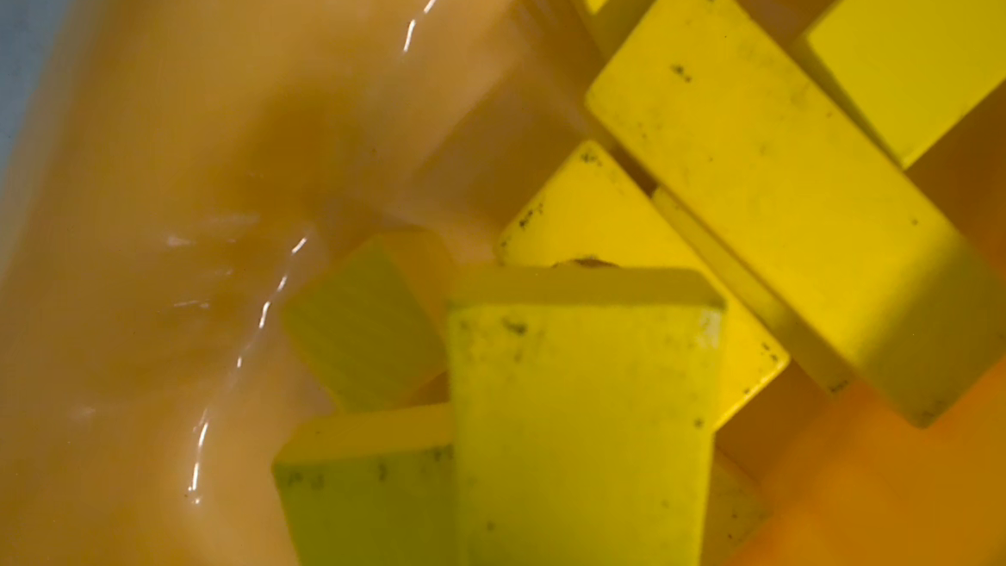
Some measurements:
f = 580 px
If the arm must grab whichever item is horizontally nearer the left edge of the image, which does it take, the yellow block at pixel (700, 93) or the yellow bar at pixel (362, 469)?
The yellow bar
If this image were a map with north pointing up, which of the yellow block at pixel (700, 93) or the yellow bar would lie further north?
The yellow block
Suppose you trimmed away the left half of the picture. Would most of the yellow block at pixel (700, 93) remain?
Yes
